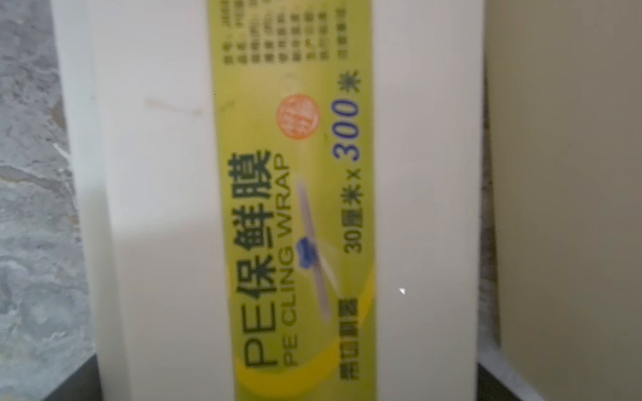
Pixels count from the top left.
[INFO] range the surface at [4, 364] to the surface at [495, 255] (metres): 0.16
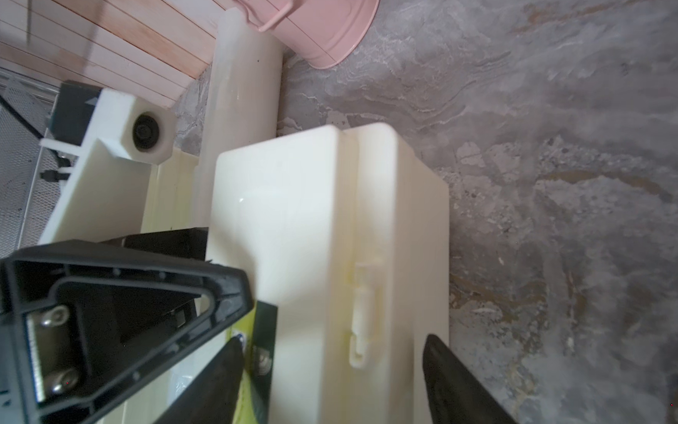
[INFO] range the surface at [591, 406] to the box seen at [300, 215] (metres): 0.13
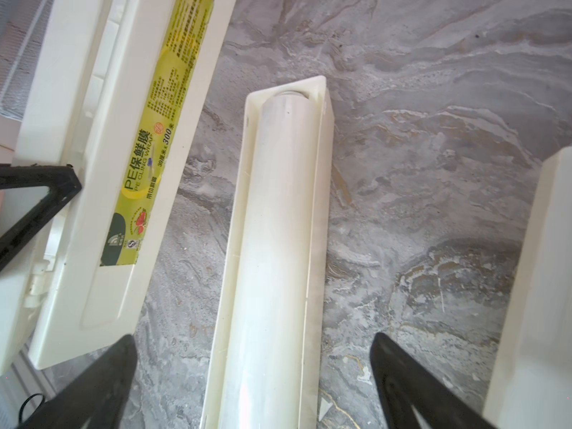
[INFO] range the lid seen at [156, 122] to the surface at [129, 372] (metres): 0.13
